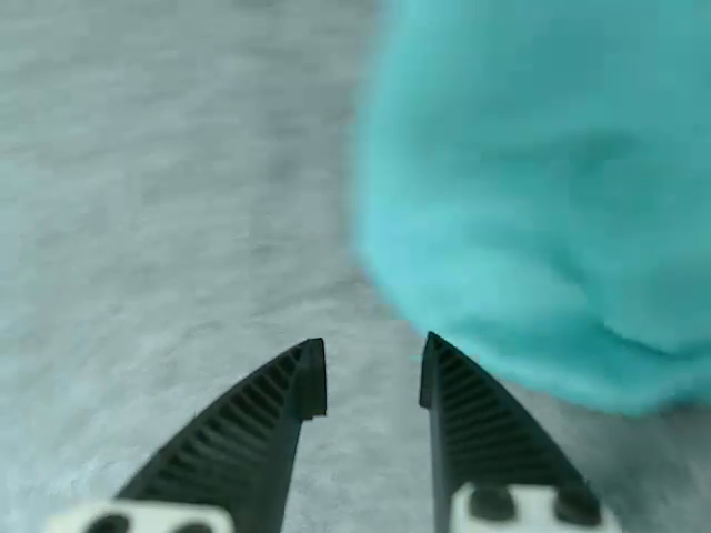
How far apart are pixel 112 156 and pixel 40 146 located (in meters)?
0.03

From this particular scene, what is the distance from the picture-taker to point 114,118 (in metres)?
0.21

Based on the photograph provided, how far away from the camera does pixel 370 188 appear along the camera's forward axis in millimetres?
207

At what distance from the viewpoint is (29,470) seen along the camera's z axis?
0.25 meters

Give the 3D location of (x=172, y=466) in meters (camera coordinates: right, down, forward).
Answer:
(-0.029, 0.035, 0.086)

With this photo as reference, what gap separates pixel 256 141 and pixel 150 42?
5.7 cm

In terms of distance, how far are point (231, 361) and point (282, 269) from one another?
0.06 metres

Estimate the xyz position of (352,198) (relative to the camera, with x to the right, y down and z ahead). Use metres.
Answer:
(0.003, -0.026, 0.210)

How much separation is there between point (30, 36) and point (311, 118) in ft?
0.40

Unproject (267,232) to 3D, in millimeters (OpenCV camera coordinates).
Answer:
(-34, -12, 217)

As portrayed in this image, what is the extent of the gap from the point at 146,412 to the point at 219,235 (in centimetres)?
10.2

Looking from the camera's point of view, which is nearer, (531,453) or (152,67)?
(531,453)

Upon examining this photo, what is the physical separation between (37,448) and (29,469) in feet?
0.05

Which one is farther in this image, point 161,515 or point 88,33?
point 88,33

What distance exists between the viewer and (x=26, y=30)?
8.16 inches

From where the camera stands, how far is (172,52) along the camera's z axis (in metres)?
0.20

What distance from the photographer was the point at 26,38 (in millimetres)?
208

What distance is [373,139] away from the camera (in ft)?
0.66

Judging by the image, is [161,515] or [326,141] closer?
[161,515]

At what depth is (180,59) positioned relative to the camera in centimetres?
20.4

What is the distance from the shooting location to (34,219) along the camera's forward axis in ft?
0.73
